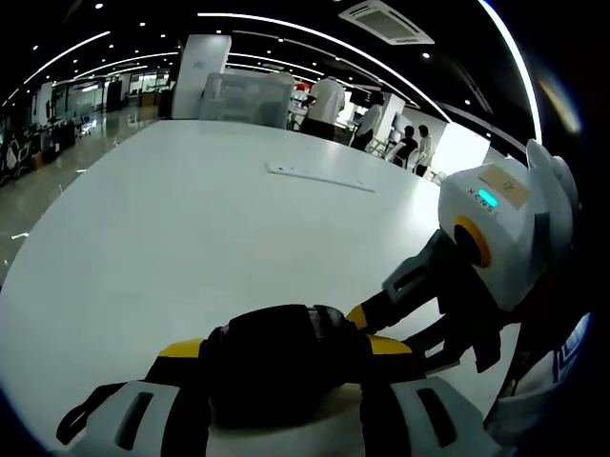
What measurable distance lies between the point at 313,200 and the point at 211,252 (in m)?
0.200

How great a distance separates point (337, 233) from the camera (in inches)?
11.21

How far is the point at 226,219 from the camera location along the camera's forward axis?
246mm

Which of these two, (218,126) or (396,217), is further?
(218,126)

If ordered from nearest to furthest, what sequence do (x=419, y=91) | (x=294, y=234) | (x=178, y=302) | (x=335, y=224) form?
(x=178, y=302)
(x=294, y=234)
(x=335, y=224)
(x=419, y=91)

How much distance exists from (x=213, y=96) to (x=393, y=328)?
1.175 metres

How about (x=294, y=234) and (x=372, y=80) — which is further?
(x=372, y=80)

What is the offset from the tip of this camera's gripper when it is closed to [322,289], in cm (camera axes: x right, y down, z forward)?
(2.3, -0.8, 8.7)

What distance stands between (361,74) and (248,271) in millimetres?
6791

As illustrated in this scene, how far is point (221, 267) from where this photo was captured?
19.1 centimetres

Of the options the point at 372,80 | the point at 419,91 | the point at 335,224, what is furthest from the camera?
the point at 372,80

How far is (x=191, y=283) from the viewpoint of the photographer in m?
0.168

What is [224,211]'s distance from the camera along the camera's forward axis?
0.843 ft

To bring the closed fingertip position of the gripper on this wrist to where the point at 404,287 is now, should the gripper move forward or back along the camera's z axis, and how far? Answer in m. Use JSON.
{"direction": "forward", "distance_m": 0.028}

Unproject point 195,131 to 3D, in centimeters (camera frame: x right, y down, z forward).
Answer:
(-32.4, -35.1, 52.3)

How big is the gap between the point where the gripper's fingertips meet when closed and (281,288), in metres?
0.080

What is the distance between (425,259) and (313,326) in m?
0.118

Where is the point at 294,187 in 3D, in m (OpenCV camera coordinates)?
(-0.005, -0.098, 0.359)

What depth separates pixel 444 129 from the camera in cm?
412.1

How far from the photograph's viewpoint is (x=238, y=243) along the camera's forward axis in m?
0.221

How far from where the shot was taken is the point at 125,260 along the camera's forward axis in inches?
6.17

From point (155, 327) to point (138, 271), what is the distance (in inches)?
2.57

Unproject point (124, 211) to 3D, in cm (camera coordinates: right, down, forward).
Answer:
(-24.0, -4.0, 20.3)

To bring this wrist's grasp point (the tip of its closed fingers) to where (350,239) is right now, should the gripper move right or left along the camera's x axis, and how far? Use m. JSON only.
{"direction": "right", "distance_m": 0.073}

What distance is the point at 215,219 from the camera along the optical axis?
0.793 ft

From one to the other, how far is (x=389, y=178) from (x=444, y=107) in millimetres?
6143
